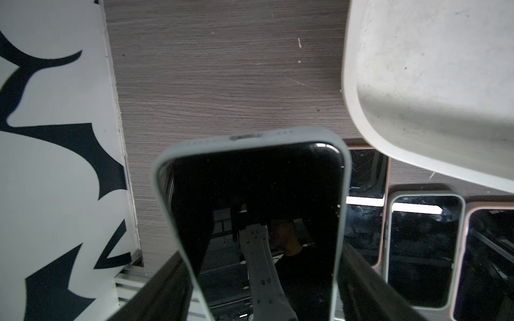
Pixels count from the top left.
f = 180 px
Along the gripper's pointing direction, would the phone at [425, 215] lie beyond a 70 mm advance? Yes or no? -> yes
Sideways distance, fingertips to the phone at [425, 215]? Reply in plain English. -> The side offset from the fingertips to the phone at [425, 215] works out to 190 mm to the right.
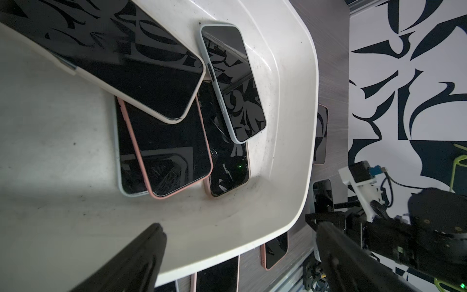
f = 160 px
Along the gripper's pointing direction, would the pink-cased phone at [154, 196] lie beyond a 30 mm advance? Yes or no? -> yes
Sideways distance, fingertips to the top phone at [221, 41]? Reply in plain English. -> The side offset from the fingertips to the top phone at [221, 41] works out to 20 mm to the left.
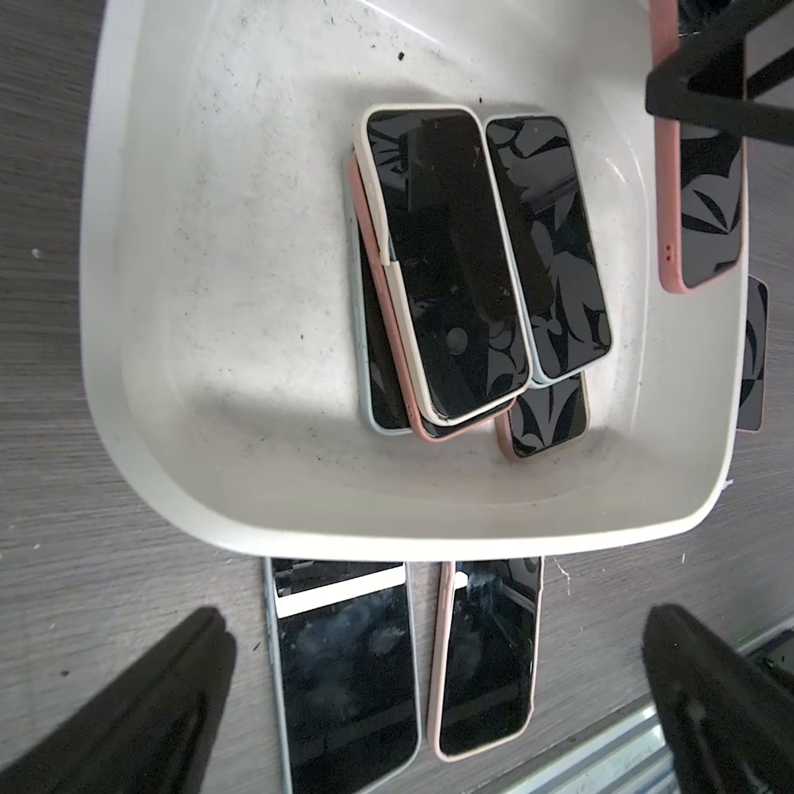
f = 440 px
Along the gripper's pointing direction, would the pink-cased phone at [354, 169] lie beyond a 400 mm advance? Yes or no? -> no
Sideways distance, fingertips to the pink-cased phone at [354, 169]? Reply in plain English. -> The side offset from the fingertips to the pink-cased phone at [354, 169] works out to 35 mm to the left.
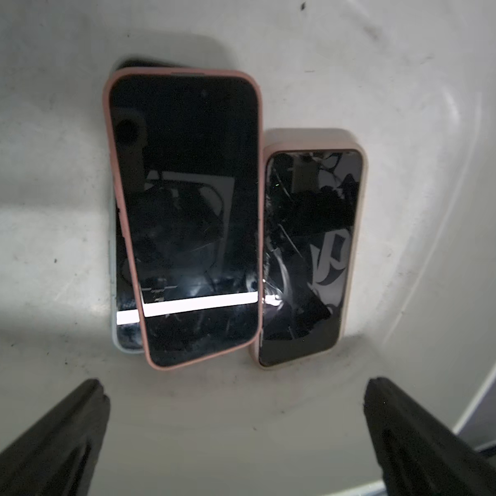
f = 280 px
Along the gripper's pointing direction, would the pink-cased phone at [134, 71] lie beyond a 150 mm advance? Yes or no? -> no
Sideways distance, fingertips to the pink-cased phone at [134, 71]? Reply in plain English. -> The side offset from the fingertips to the pink-cased phone at [134, 71] works out to 38 mm to the left.
